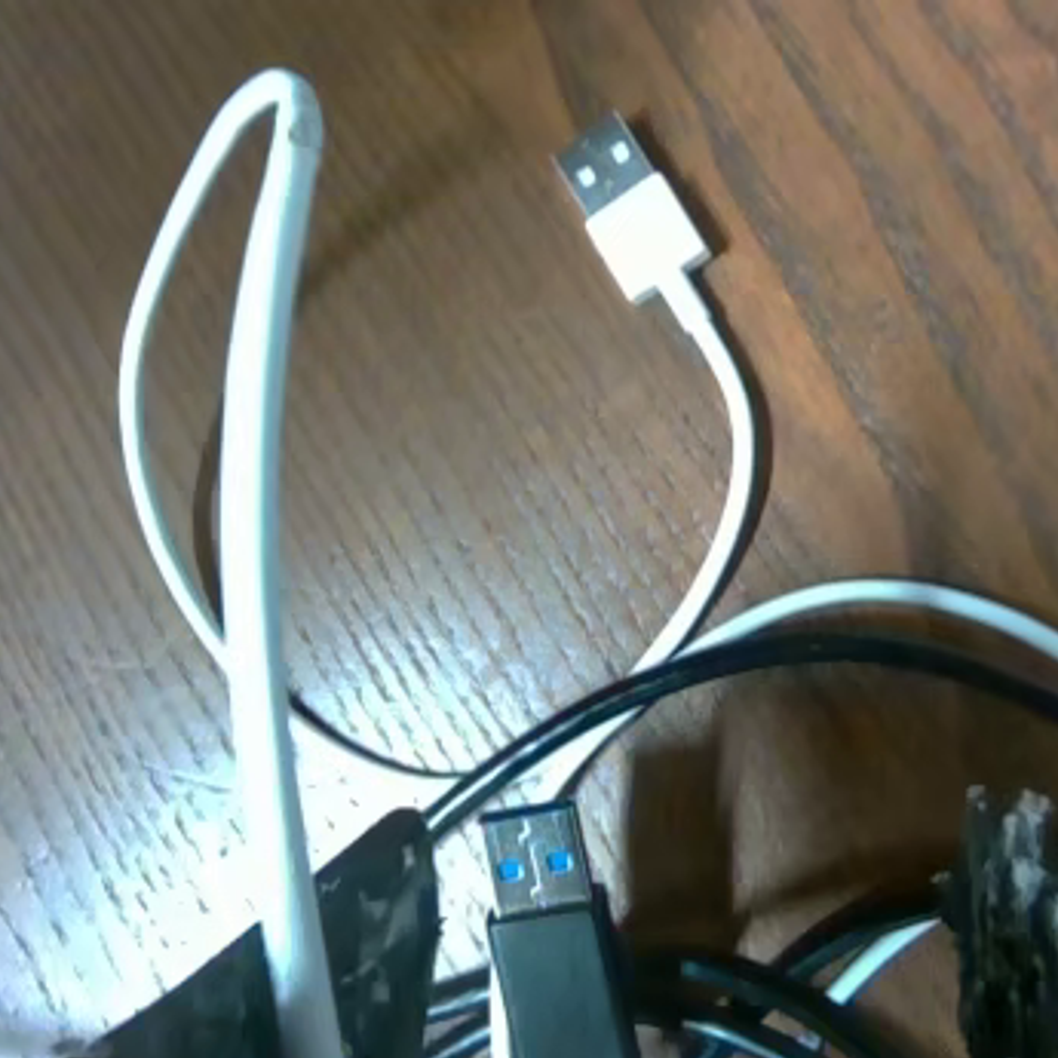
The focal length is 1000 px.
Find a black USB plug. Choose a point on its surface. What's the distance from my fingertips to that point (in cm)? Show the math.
Where the fingertips would meet: at (672, 913), depth ≈ 9.5 cm
Black USB plug: at (550, 930), depth ≈ 11.9 cm
Ahead = object depth - fingertip depth = 11.9 - 9.5 = 2.4 cm
Right of the fingertips ≈ -1.5 cm
Down from the fingertips ≈ 1.1 cm
Straight-line distance = sqrt(ahead^2 + right^2 + down^2) = sqrt(2.4^2 + (-1.5)^2 + 1.1^2) = 3.0 cm
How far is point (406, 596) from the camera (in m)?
0.152
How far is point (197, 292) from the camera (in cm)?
15.8
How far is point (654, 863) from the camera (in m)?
0.145
